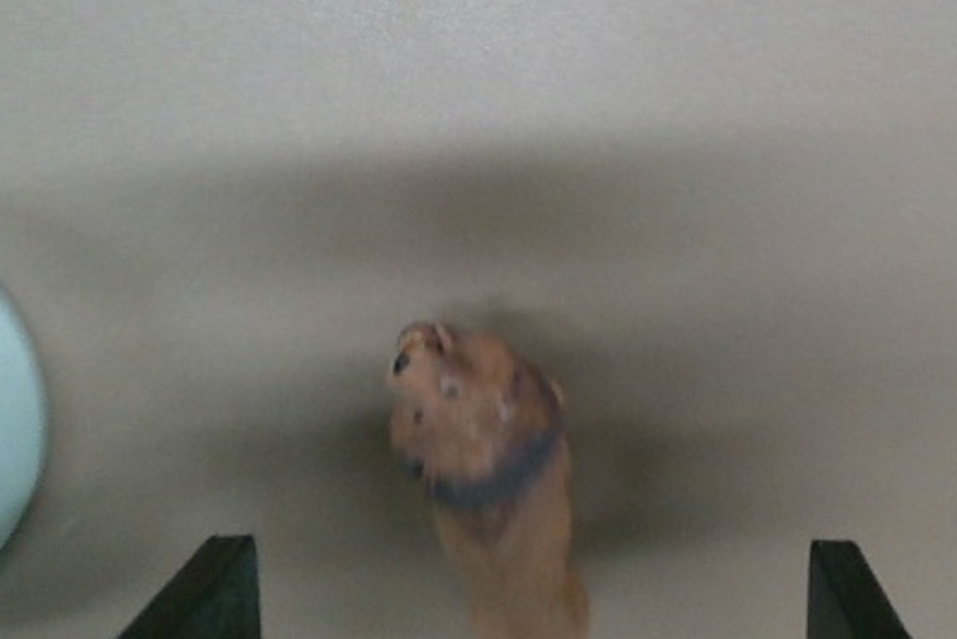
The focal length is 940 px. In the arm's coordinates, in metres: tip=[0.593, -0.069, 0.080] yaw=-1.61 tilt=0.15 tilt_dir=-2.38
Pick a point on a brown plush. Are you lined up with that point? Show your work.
Brown plush: at (478, 432)
Where the gripper would land: (530, 478)
Offset right in the image ≈ -0.010 m
Offset up in the image ≈ 0.012 m
Image right, in the arm's axes = (cos(yaw), sin(yaw)) = (cos(-1.61), sin(-1.61)) = (-0.039, -0.999)
Image up, in the arm's axes = (-sin(yaw), cos(yaw)) = (0.999, -0.039)
Move = offset right × image right + offset up × image up = -0.010 × (-0.039, -0.999) + 0.012 × (0.999, -0.039) = (0.012, 0.010) m
Target = tip + move = (0.593, -0.069) + (0.012, 0.010) = (0.605, -0.059) m
Distance to move = √(0.012² + 0.010²) = 0.016 m
Lined up (within 0.02 m)? 0.016 < 0.02, so yes
